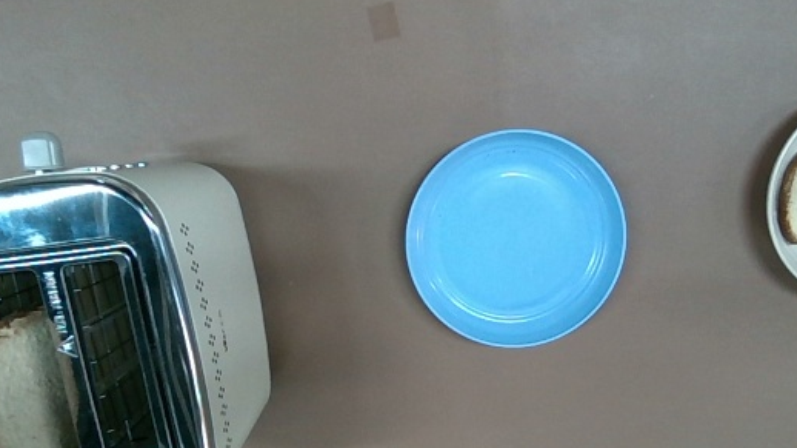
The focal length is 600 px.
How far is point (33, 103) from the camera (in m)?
0.525
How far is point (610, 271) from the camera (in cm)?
55.0
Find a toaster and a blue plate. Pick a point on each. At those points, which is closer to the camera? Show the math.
Toaster: at (134, 256), depth ≈ 36.9 cm
Blue plate: at (517, 233), depth ≈ 55.0 cm
Depths: 36.9 < 55.0
Closer to the camera: toaster
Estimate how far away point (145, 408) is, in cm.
42.9
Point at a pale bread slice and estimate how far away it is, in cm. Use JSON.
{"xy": [11, 388], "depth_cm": 36.0}
